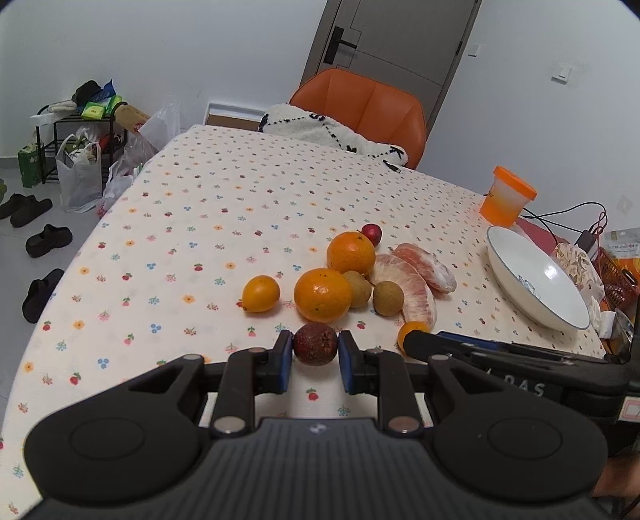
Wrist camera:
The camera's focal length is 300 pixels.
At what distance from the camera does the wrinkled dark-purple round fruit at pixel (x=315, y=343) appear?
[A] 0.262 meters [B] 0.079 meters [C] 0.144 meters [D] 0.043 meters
C
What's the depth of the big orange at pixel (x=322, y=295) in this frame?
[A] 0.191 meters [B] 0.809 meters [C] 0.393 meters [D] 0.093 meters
A
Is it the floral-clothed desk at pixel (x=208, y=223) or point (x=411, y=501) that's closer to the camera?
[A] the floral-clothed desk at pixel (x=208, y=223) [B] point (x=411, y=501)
B
